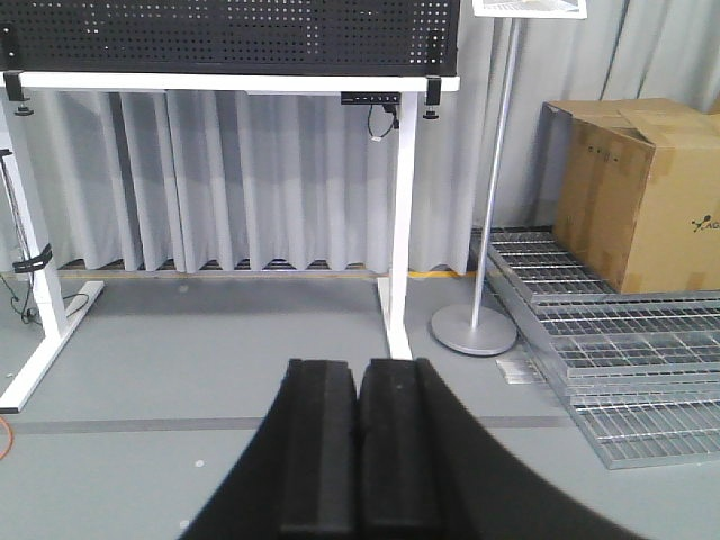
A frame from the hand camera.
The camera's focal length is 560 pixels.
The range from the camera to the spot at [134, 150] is 1923 mm.
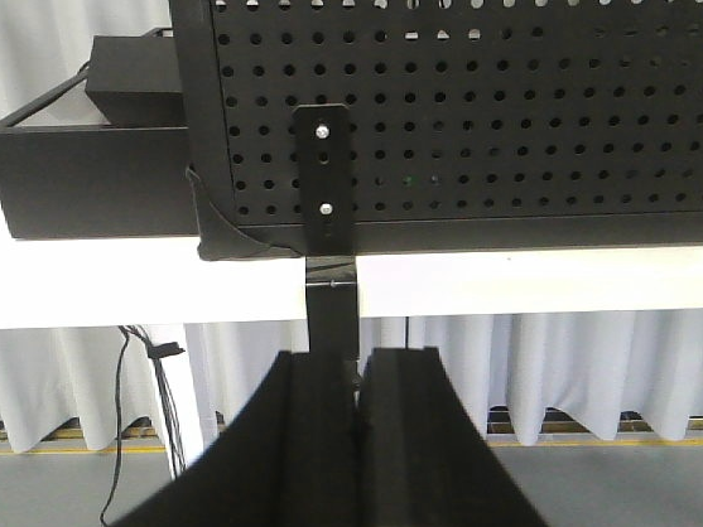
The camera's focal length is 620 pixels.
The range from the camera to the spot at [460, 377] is 1304 mm.
